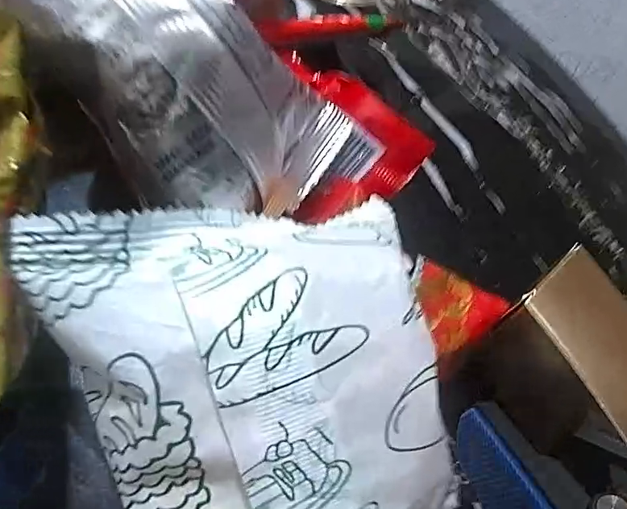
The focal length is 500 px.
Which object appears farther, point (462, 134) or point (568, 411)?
point (462, 134)

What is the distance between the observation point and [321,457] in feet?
0.295

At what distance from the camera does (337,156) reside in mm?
131

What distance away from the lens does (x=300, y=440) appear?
8.8 cm

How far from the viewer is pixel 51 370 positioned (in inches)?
4.87

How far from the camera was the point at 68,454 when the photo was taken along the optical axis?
11.5 centimetres

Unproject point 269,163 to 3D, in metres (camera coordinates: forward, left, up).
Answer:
(0.115, 0.010, 0.021)

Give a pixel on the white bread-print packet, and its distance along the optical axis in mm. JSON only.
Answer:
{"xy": [250, 381], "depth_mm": 86}

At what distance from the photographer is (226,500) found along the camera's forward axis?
8.1 centimetres

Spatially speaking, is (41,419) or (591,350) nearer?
(41,419)

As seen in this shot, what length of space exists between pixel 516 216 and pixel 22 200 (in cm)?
20.0

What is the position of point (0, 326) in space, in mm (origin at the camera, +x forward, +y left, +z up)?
(77, 57, -13)

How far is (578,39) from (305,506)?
690mm

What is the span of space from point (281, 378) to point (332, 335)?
0.013 m

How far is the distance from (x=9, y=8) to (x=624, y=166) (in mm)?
343

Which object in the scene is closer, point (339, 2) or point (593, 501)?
point (593, 501)

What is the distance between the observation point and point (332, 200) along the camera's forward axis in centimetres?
13.0

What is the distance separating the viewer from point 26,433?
87 millimetres
